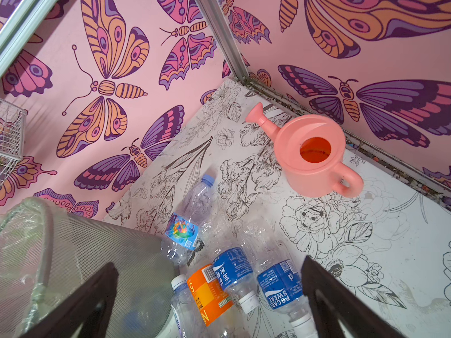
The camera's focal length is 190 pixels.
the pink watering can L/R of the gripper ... right
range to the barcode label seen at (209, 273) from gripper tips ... 0.297 m
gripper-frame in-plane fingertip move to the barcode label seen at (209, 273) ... left by 0.002 m, then down by 0.241 m
